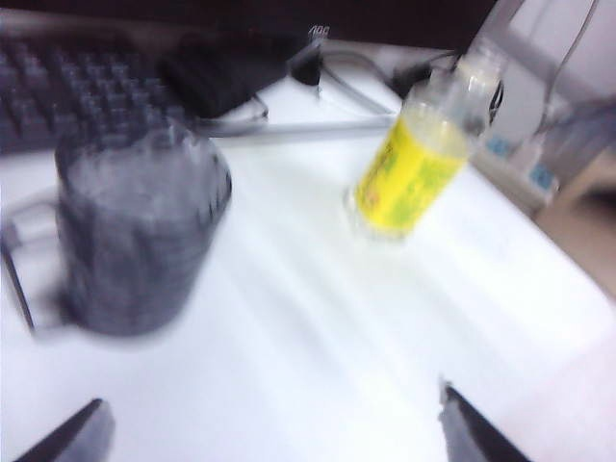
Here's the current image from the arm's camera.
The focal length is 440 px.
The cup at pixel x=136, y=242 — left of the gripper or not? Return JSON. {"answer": true}
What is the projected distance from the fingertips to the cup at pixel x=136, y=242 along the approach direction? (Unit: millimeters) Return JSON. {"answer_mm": 95}
